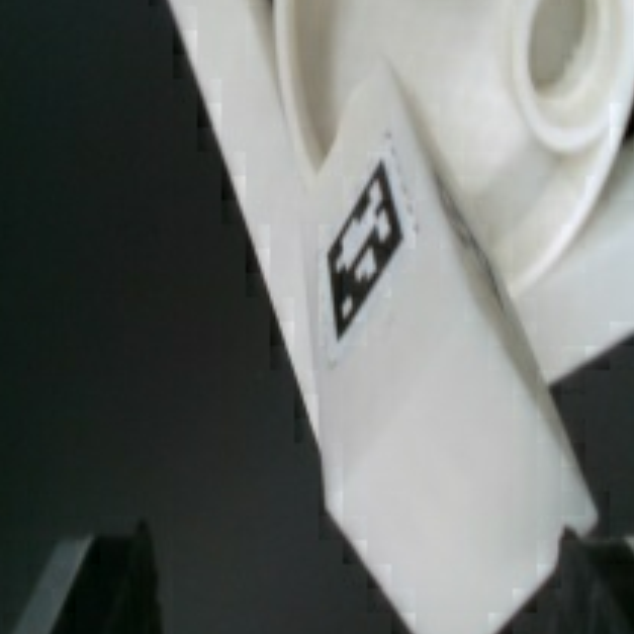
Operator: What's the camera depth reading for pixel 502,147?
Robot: 6in
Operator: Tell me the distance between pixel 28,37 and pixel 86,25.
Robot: 1in
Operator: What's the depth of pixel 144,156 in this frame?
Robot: 7in
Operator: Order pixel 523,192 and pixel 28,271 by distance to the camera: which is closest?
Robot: pixel 523,192
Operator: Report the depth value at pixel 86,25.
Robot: 7in
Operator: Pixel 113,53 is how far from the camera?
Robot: 7in
